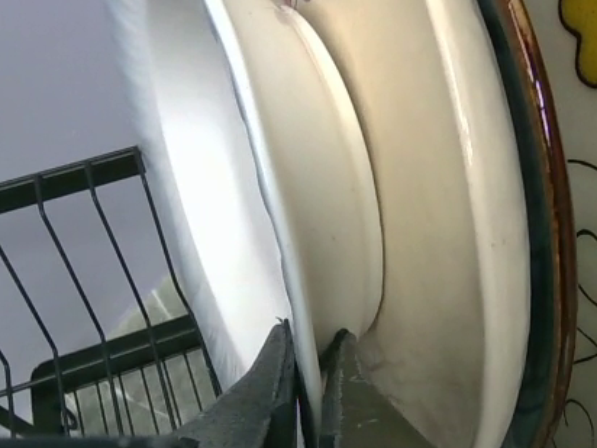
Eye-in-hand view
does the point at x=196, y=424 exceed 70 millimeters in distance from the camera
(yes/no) yes
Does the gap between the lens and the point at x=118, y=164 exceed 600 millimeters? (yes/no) no
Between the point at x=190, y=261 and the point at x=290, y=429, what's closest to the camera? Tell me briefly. The point at x=290, y=429, I think.
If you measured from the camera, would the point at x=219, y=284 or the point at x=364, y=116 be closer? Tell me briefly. The point at x=364, y=116 is closer to the camera.
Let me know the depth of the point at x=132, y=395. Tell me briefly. Close to 465 millimeters.
